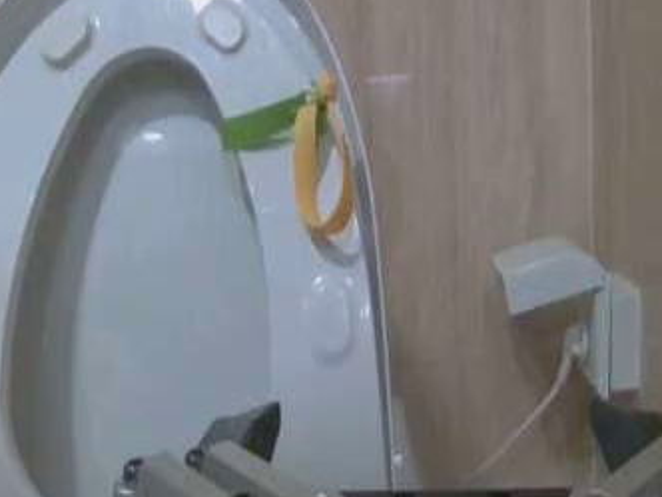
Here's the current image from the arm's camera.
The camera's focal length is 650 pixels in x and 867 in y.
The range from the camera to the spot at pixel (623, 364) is 67 cm.
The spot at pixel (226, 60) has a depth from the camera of 53 cm.
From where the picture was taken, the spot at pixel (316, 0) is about 77 cm away.
